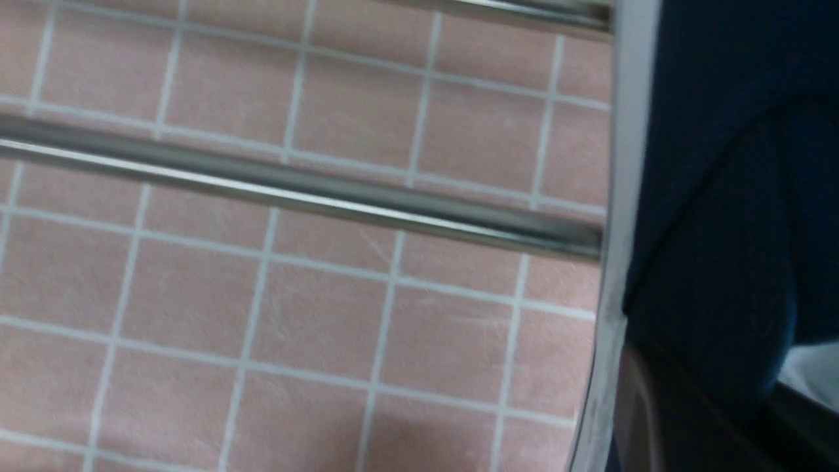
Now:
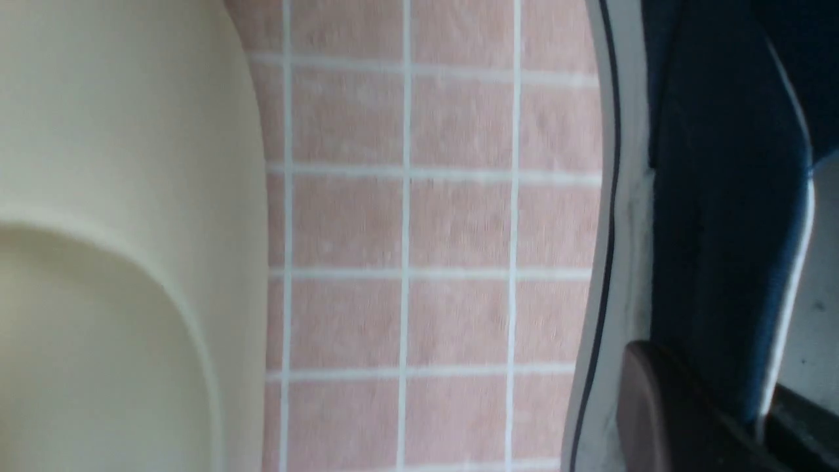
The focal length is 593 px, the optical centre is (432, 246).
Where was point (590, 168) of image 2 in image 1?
out of view
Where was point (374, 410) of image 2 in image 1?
out of view
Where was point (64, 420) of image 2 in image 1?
out of view
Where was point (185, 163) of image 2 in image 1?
out of view
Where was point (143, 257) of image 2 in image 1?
out of view
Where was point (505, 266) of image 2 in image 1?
out of view
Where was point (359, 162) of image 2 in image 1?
out of view
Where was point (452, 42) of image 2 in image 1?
out of view
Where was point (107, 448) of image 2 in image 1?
out of view
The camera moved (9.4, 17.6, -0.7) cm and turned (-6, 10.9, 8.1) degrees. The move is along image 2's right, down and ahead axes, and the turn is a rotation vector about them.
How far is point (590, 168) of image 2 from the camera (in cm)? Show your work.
Match in image 1: out of view, so can't triangulate
Depth by eye: about 26.7 cm
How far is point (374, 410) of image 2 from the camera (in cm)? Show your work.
Match in image 1: out of view, so can't triangulate
Depth by eye: about 25.0 cm
